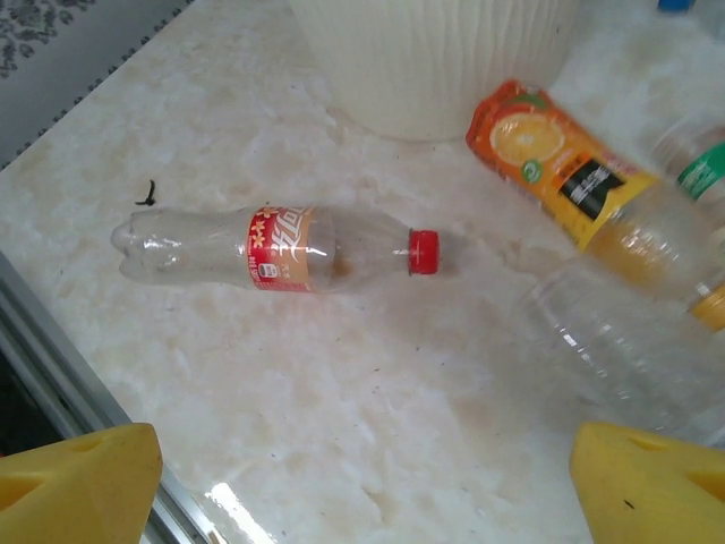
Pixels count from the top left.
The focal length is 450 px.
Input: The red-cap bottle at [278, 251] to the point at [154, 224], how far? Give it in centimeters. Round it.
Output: Approximately 11 centimeters.
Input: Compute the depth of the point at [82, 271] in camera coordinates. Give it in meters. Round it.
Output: About 0.40 meters from the camera.
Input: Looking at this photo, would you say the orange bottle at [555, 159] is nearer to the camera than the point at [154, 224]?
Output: yes
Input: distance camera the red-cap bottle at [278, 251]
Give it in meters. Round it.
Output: I'd say 0.29 meters.
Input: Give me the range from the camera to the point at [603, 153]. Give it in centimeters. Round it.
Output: 28 centimeters or so.
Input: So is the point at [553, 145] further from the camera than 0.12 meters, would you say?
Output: yes
